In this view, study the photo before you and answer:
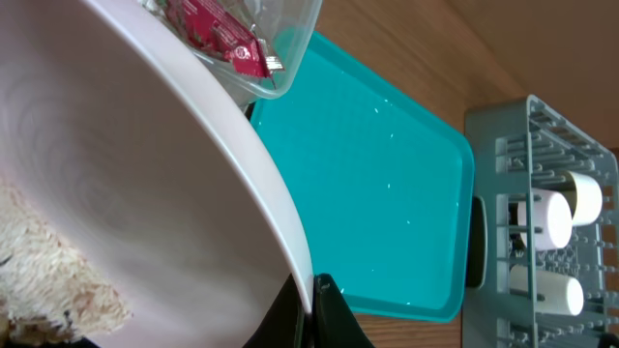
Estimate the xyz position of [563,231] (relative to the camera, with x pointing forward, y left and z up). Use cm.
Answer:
(54.6, -44.4, -9.9)

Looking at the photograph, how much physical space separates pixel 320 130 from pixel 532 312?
1.300 feet

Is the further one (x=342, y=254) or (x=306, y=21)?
(x=342, y=254)

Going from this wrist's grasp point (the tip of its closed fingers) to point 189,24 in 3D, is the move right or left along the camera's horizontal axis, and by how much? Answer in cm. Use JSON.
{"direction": "left", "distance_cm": 8.5}

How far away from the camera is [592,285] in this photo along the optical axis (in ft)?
2.35

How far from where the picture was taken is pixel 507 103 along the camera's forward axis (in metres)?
0.53

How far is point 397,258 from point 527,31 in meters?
0.52

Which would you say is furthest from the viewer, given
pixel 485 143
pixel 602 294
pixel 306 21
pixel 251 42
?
pixel 602 294

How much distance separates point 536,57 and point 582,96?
18.3cm

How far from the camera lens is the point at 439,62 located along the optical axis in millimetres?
548

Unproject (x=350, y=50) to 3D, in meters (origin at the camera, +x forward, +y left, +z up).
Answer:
(0.427, -0.055, 0.169)

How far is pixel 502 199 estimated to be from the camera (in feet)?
1.66

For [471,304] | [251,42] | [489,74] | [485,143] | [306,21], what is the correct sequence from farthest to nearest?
[489,74] → [485,143] → [471,304] → [306,21] → [251,42]

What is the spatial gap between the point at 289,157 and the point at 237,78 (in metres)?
0.14

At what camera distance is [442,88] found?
0.55 m

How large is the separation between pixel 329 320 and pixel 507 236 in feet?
1.74

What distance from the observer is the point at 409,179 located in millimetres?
466

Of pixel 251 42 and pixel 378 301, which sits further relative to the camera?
pixel 378 301

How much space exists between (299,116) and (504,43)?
21.21 inches

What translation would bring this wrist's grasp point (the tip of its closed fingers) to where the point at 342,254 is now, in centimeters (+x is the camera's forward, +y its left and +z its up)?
(28.8, -4.1, -6.4)

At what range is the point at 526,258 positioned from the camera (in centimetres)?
46.3

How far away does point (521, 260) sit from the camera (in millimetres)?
467

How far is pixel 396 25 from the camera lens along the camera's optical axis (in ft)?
1.60

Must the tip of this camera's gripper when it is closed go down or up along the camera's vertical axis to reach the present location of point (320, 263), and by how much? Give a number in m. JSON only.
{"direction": "down", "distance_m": 0.068}

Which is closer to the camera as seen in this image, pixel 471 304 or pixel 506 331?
pixel 506 331

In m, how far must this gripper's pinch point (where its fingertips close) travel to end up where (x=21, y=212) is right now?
0.12

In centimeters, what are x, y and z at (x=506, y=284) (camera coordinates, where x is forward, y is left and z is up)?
(47.9, -30.1, -16.9)
